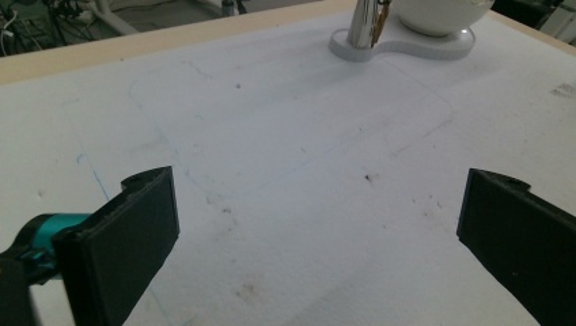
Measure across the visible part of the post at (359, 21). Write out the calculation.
True size ~ 2.5 cm
Edge pixels: (352, 20), (373, 25)
Size in the image = sqrt((373 - 352)**2 + (25 - 20)**2) = 22 px
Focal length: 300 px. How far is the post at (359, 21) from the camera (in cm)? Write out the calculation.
Depth = focal length * true size / size in the image = 300 * 2.5 / 22 = 34.1 cm
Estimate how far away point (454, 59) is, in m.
0.398
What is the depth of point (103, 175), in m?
0.206
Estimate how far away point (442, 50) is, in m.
0.385
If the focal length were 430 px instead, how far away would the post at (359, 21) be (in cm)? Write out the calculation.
Depth = focal length * true size / size in the image = 430 * 2.5 / 22 = 48.9 cm
